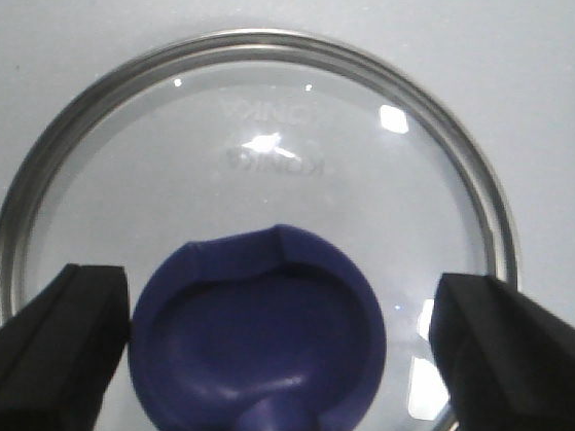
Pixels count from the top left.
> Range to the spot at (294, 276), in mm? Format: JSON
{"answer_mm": 124}
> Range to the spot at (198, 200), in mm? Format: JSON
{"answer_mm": 174}
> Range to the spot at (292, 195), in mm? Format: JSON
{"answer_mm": 175}
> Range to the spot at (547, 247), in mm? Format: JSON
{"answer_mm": 180}
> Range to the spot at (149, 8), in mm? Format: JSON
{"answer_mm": 167}
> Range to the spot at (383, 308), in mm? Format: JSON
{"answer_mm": 181}
